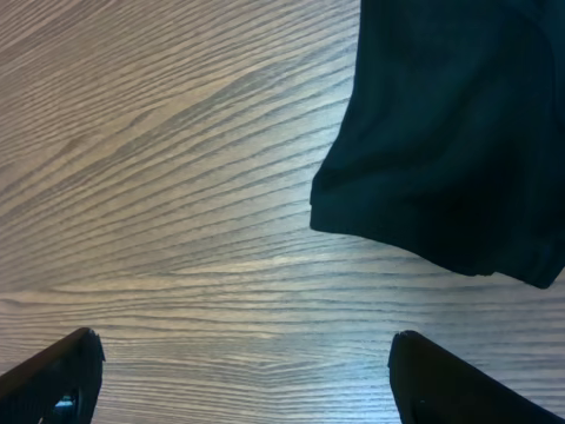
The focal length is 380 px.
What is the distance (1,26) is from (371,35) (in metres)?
0.312

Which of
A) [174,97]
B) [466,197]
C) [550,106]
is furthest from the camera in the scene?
[174,97]

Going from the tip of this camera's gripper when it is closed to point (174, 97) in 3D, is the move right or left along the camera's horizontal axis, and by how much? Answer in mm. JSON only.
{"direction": "left", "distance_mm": 66}

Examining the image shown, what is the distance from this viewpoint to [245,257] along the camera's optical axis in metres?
0.261

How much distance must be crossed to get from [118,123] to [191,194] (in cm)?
8.2

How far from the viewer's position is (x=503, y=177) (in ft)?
0.651

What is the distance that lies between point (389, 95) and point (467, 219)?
0.077m

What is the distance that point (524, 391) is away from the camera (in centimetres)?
21.8

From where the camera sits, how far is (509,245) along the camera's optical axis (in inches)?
7.99

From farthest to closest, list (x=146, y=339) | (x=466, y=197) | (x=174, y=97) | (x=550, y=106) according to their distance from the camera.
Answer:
1. (x=146, y=339)
2. (x=174, y=97)
3. (x=466, y=197)
4. (x=550, y=106)

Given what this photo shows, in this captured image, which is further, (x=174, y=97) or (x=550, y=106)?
(x=174, y=97)

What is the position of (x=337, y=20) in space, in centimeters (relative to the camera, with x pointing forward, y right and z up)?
(21.9, 3.1, 10.9)

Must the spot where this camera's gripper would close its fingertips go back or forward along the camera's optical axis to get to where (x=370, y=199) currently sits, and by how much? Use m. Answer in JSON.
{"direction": "forward", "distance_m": 0.128}

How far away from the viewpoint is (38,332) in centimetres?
34.5

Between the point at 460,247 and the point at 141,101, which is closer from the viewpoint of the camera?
the point at 460,247

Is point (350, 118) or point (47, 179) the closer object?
point (350, 118)

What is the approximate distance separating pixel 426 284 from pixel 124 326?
0.771 ft

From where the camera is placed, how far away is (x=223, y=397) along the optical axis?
28.5 cm

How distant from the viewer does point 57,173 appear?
0.307 metres

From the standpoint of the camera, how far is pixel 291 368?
26.2 cm

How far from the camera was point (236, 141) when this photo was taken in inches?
9.85

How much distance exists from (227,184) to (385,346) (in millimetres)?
143

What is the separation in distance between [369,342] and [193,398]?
0.489ft

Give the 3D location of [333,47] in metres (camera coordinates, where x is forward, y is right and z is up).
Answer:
(0.222, 0.029, 0.094)

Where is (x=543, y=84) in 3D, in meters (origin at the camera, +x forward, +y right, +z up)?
(0.184, 0.117, 0.058)

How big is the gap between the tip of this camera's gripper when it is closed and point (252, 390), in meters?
0.204

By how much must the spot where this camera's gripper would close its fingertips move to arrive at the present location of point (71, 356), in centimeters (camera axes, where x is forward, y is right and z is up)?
(-2.0, -3.4, 0.4)
